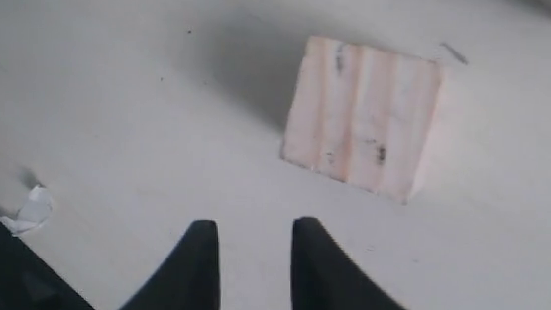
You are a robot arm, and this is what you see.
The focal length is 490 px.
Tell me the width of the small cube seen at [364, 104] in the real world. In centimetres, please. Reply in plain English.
For the small cube seen at [364, 104], the width is 4.8 centimetres.
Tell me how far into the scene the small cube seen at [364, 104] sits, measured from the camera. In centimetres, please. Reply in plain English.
The small cube seen at [364, 104] appears at a camera distance of 17.4 centimetres.
